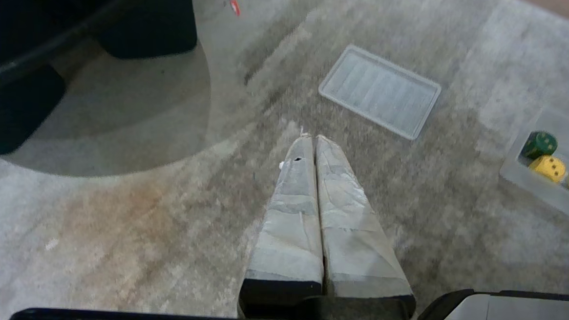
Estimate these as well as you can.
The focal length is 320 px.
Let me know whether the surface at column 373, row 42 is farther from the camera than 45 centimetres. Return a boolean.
True

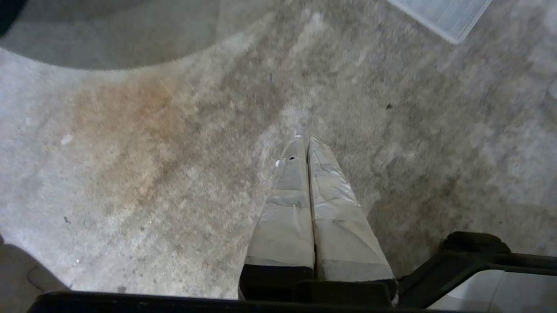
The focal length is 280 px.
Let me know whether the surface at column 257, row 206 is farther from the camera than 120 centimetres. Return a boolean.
False

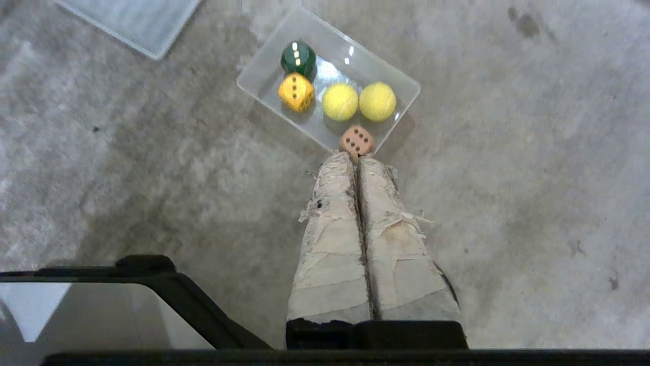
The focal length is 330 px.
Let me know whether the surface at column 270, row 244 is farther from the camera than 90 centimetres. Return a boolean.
False

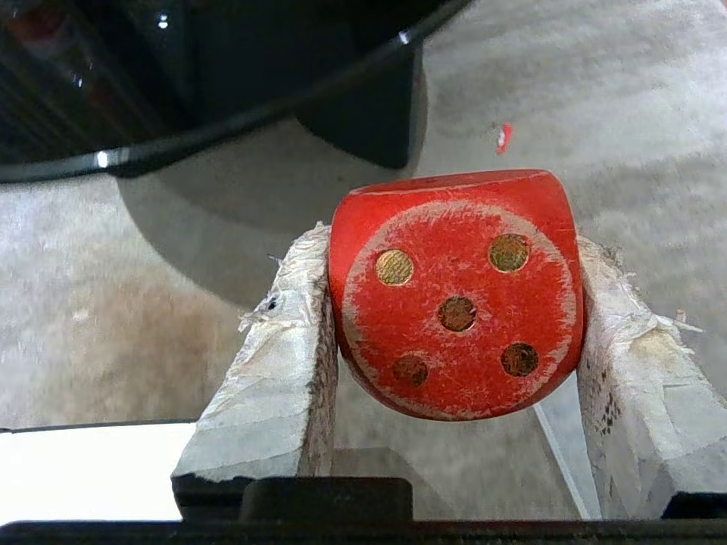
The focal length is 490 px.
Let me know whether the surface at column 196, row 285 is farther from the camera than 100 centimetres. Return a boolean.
False

